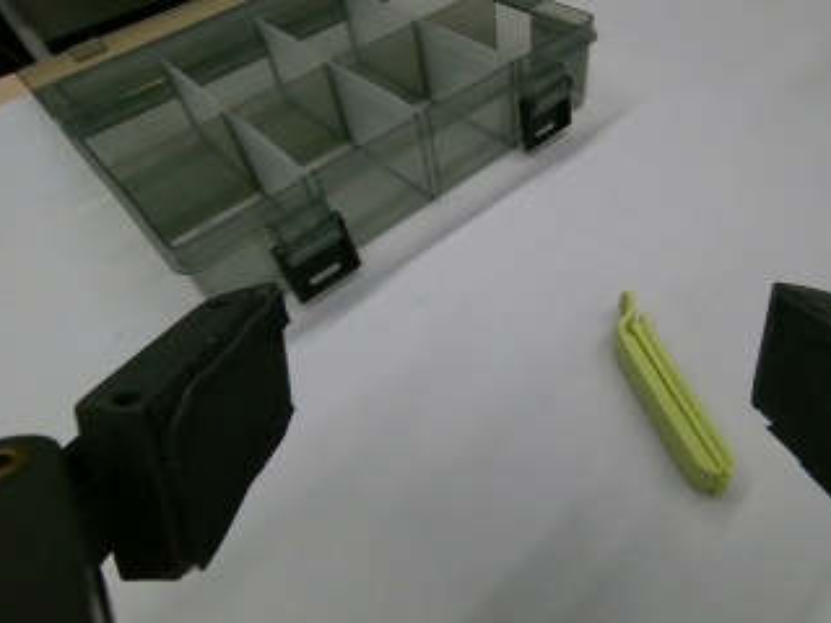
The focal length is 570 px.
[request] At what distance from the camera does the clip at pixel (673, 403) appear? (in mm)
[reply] 156 mm
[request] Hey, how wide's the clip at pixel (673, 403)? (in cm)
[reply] 1.4 cm
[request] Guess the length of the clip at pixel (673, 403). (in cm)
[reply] 5.6 cm
